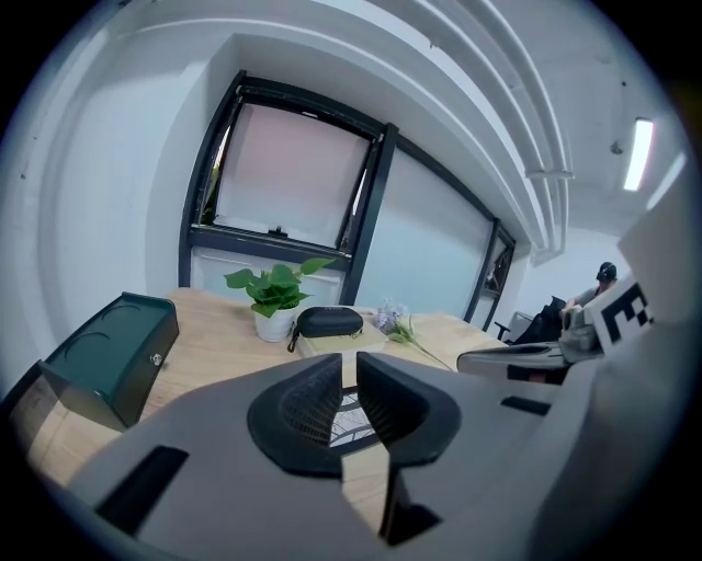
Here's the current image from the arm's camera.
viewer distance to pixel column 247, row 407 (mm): 49
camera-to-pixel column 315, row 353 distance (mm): 302
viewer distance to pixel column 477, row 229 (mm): 1498
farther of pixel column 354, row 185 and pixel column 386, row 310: pixel column 354, row 185
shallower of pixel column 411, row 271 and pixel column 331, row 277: pixel column 331, row 277
